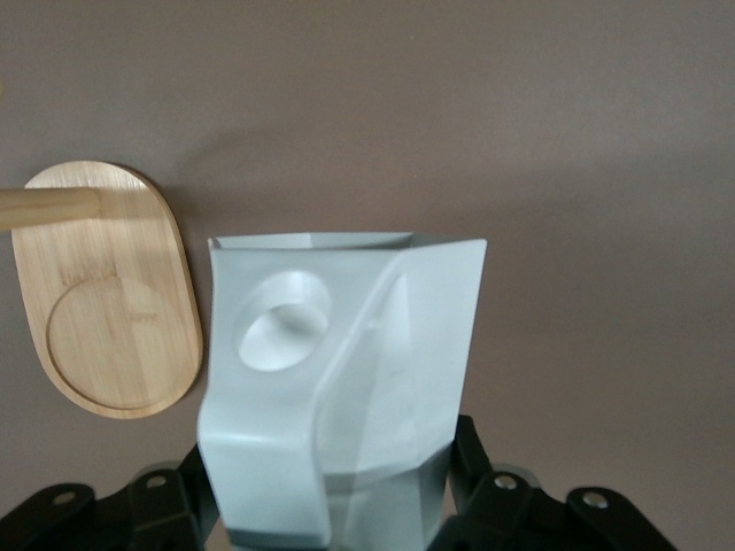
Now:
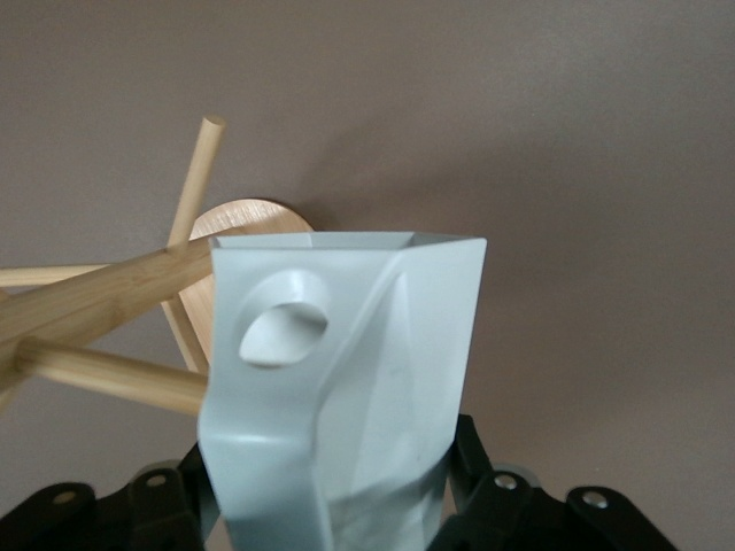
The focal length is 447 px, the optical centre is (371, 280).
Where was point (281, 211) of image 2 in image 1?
[141, 186]
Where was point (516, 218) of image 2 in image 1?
hidden
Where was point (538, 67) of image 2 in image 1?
[430, 131]
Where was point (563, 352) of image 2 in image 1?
hidden
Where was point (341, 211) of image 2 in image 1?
[205, 206]
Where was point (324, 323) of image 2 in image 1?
moved
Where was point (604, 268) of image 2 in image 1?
hidden
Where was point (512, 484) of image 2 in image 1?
on the gripper
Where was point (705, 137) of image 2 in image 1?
[565, 247]
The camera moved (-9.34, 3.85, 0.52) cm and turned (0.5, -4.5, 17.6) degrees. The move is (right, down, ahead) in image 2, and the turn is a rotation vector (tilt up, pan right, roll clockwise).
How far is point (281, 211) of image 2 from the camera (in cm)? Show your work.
Same point in image 1: (141, 186)
Lens distortion: small
Corrected for the turn = (141, 186) rotated by (-0.5, 4.5, -17.6) degrees = (167, 259)
Parallax in x = 167 - 281 = -114 px
Pixels from centre = 167 - 371 = -204 px
Depth = (focal length · move right - pixels from centre · move ahead) / parallax = (447 · (-9.34) - (-204) · 0.52) / (-114) = (-4174.98 - (-106.08)) / (-114) = -4068.9 / (-114) = 35.7 cm
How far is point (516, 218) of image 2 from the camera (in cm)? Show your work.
Same point in image 1: hidden, so can't triangulate
Estimated depth ≈ 36.9 cm
